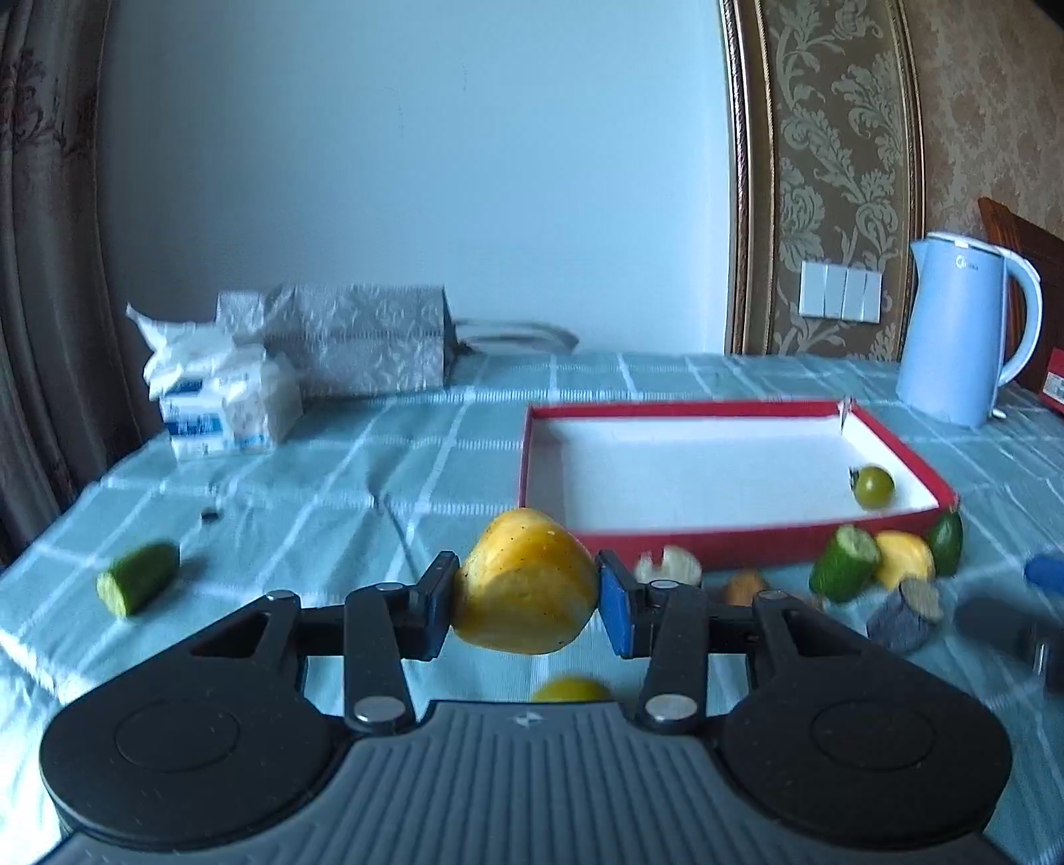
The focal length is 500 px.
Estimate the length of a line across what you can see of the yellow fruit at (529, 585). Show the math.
True span: about 3.9 cm
Opposite edges: (488, 647), (566, 531)
Span in pixels = sqrt((566 - 488)^2 + (647 - 531)^2) = 140 px
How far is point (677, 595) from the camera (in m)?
0.095
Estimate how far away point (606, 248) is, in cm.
76.5
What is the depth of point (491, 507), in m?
0.350
